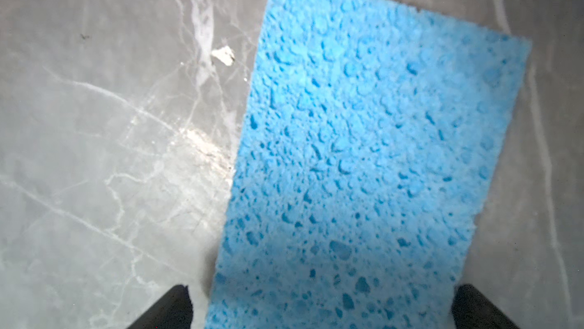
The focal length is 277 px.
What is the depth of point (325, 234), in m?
0.085
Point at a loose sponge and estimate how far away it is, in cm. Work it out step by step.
Location: (351, 176)
Endpoints: (235, 165), (473, 232)
Size in pixels = sqrt((473 - 235)^2 + (232 - 165)^2) = 247 px
Actual size: about 7.4 cm
Depth = focal length * actual size / size in pixels = 277 * 7.4 / 247 = 8.3 cm
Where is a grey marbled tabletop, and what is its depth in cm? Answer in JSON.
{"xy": [69, 158], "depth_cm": 10.5}
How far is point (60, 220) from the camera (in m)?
0.108
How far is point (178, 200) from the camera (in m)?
0.103
